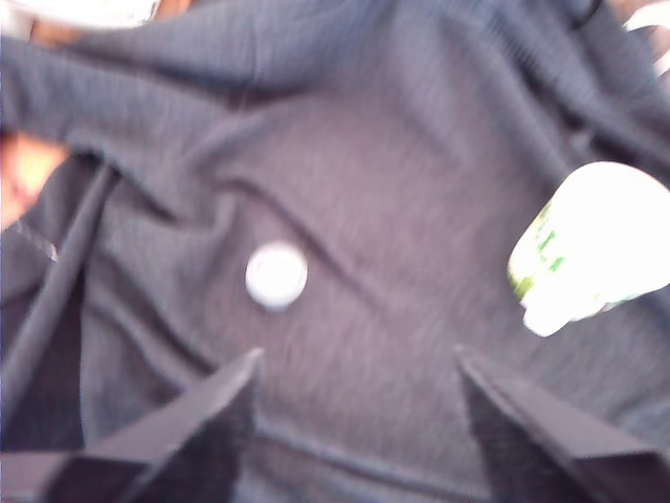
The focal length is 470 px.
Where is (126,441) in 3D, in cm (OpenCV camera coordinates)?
(-3.7, 3.4, 8.4)

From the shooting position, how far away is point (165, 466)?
81 mm

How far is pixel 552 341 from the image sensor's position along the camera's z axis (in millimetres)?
296

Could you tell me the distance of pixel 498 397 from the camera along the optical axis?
0.338ft

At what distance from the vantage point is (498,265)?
31.3cm

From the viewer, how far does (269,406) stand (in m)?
0.264

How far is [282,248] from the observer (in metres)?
0.302

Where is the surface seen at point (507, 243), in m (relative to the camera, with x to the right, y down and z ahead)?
(0.114, -0.004, 0.321)

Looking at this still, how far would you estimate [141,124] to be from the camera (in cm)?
30.8

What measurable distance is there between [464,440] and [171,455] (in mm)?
222

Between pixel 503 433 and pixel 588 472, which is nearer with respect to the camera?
pixel 588 472

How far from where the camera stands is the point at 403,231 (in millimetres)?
317

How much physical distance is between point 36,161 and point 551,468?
1.080 feet

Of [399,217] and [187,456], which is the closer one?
[187,456]

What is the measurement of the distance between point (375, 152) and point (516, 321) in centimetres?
14.9

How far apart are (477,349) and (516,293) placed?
0.047m

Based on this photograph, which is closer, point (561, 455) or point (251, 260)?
point (561, 455)

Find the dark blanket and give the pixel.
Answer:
(419,188)
